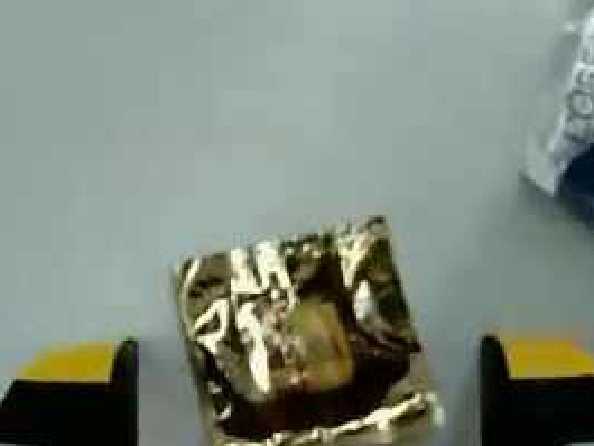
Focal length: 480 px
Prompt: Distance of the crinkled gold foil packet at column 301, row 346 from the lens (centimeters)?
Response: 12.6

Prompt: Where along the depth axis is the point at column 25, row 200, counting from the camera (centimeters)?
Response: 13.8

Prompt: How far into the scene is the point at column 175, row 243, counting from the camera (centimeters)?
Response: 13.5

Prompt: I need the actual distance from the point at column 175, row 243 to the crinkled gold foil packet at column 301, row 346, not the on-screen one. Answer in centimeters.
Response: 4.6

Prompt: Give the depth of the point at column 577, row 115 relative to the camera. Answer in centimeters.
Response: 13.9

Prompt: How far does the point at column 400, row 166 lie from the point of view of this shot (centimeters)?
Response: 13.9

